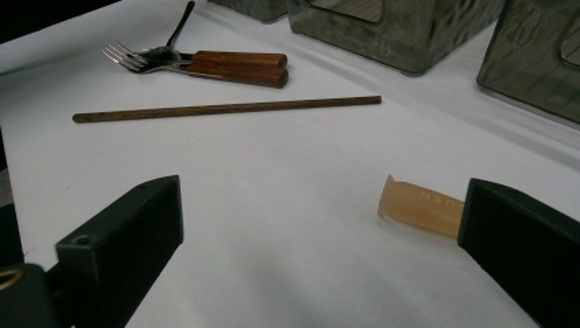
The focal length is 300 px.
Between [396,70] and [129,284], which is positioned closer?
[129,284]

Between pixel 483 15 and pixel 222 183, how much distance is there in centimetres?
23.8

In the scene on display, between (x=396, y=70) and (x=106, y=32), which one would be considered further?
(x=106, y=32)

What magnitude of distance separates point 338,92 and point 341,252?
126mm

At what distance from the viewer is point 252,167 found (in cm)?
18.5

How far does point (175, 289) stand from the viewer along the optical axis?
14.1cm

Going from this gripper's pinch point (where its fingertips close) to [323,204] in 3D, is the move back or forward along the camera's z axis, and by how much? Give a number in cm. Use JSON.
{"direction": "forward", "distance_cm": 4.7}

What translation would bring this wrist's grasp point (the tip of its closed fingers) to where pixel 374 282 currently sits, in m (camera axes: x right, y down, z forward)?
(0.028, 0.045, 0.016)

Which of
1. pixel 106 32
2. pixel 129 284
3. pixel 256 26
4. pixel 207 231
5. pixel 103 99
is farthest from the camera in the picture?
pixel 106 32

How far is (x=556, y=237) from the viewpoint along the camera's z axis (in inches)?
2.48

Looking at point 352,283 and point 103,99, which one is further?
point 103,99

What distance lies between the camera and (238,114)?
22.5cm

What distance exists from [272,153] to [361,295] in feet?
0.325

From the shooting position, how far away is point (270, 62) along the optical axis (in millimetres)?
242

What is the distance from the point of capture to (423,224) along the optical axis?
0.138 meters

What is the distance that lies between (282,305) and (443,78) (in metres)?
0.187

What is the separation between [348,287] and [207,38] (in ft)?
0.973

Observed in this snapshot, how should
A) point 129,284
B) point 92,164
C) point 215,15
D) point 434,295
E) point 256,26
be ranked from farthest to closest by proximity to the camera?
point 215,15
point 256,26
point 92,164
point 434,295
point 129,284

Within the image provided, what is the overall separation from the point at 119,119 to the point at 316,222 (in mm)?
194

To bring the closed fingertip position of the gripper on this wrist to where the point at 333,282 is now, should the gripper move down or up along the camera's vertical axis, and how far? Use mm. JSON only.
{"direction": "down", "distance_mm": 46}

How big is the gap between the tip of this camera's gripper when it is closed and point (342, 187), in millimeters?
56

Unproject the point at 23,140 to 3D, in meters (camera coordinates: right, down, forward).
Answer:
(-0.226, -0.020, 0.251)

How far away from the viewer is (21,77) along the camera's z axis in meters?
0.340

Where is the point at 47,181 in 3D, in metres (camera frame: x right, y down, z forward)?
(-0.173, 0.012, 0.210)

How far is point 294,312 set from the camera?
0.125m

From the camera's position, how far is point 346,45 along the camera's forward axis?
0.252 meters

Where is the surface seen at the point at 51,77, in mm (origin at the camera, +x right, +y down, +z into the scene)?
(-264, -96, 326)
